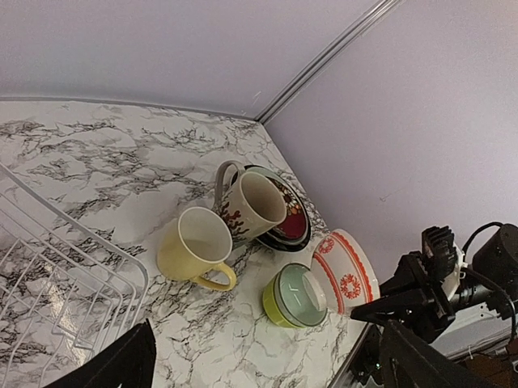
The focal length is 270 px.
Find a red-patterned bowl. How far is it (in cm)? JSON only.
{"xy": [344, 274], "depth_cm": 26.2}
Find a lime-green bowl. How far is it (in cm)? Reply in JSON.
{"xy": [270, 306], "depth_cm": 43.6}
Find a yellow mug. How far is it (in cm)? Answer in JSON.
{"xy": [197, 244], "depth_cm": 39.3}
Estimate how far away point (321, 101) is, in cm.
80.5
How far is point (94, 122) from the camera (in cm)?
42.6
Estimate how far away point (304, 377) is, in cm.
42.5
